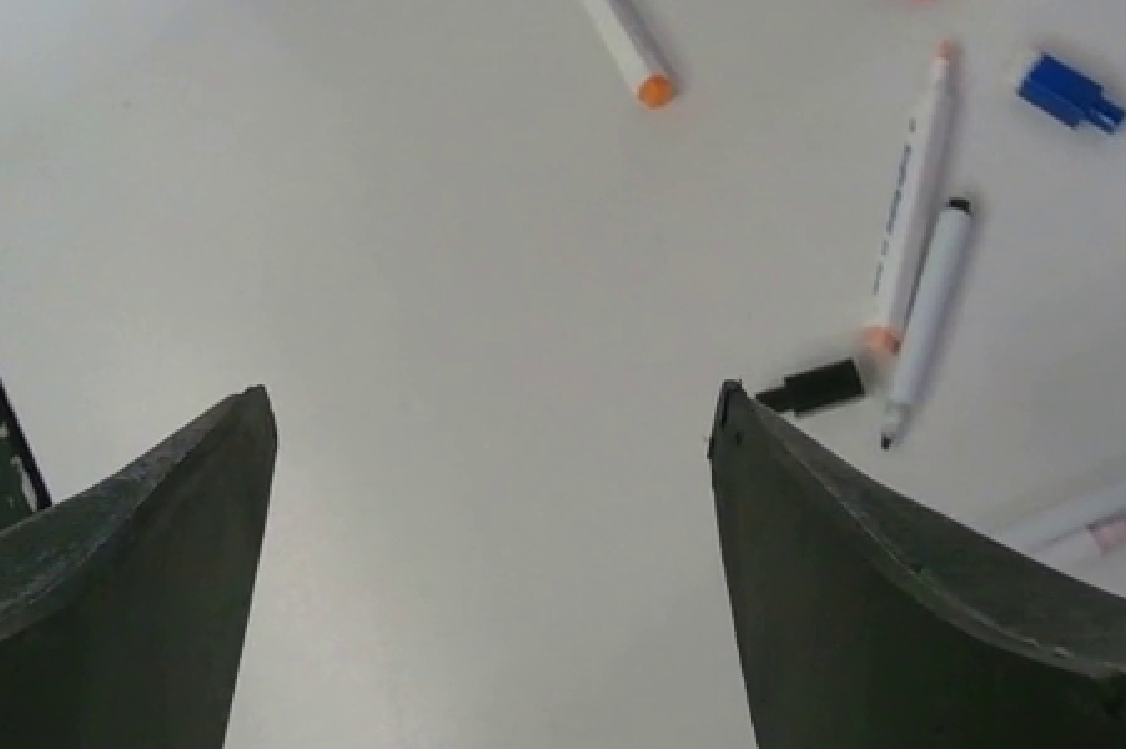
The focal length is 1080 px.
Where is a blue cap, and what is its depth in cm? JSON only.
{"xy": [1054, 88], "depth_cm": 35.0}
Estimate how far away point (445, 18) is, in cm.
43.1
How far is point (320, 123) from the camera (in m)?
0.433
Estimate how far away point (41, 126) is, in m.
0.471
